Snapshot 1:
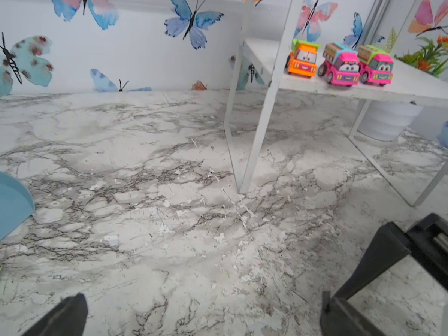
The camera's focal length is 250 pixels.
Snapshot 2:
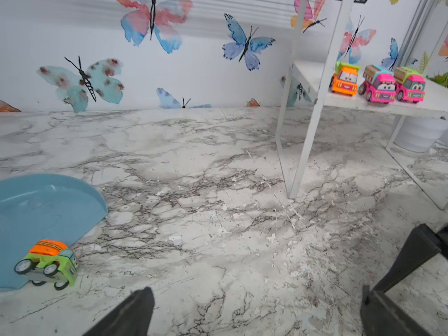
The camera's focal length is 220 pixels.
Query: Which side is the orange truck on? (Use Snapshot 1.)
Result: right
